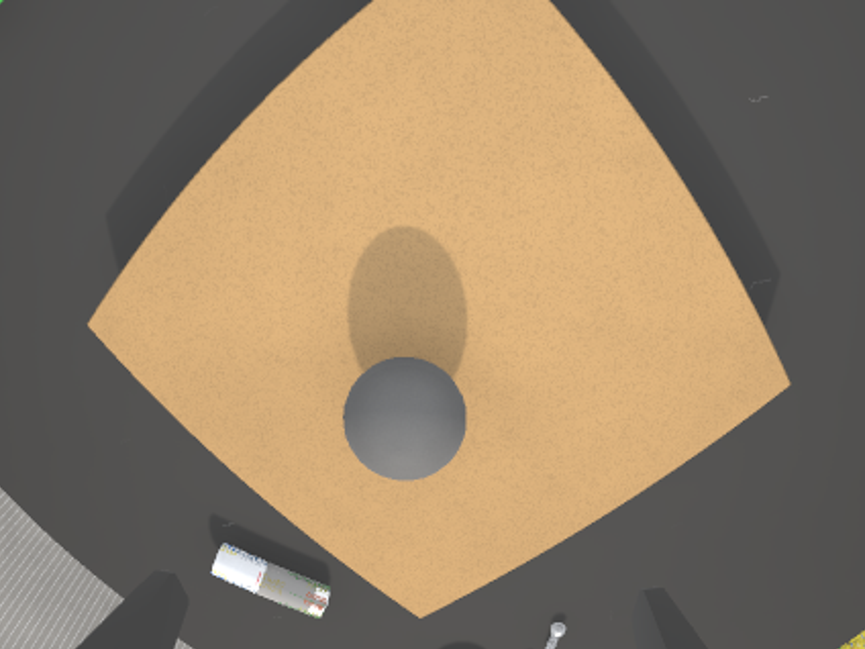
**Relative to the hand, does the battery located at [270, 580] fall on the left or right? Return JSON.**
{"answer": "left"}

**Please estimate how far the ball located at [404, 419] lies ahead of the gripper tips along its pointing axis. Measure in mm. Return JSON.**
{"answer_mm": 69}

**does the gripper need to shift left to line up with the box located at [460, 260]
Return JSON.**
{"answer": false}

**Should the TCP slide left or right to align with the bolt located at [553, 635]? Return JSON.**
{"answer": "right"}

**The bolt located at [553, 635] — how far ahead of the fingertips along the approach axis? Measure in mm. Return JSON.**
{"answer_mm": 130}

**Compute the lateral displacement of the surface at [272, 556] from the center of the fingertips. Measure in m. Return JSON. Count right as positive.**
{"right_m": -0.104}

